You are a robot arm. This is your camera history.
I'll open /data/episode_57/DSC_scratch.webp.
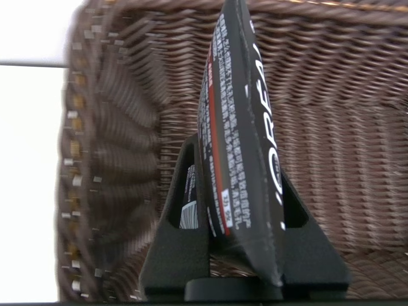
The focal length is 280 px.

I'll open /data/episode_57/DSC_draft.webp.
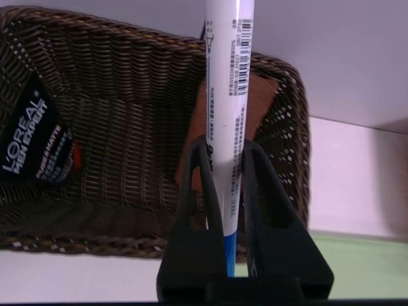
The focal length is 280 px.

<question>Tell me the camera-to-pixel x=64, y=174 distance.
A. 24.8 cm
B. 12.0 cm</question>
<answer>A</answer>
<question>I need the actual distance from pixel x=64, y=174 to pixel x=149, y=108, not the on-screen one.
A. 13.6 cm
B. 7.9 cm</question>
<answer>A</answer>
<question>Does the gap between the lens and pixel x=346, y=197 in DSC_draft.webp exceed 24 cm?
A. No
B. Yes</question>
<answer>B</answer>
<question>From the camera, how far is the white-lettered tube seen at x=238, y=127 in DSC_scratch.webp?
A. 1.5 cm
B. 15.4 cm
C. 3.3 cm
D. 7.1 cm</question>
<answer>D</answer>
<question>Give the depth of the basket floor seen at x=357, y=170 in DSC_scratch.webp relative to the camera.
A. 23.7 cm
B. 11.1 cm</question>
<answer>A</answer>
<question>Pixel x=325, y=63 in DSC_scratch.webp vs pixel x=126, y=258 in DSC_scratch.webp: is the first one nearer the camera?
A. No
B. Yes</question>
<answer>A</answer>
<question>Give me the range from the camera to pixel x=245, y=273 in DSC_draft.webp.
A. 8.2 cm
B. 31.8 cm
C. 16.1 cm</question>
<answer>B</answer>
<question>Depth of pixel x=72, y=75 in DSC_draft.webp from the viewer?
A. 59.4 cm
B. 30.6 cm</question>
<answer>B</answer>
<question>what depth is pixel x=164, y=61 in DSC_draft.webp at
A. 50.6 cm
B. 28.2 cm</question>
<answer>B</answer>
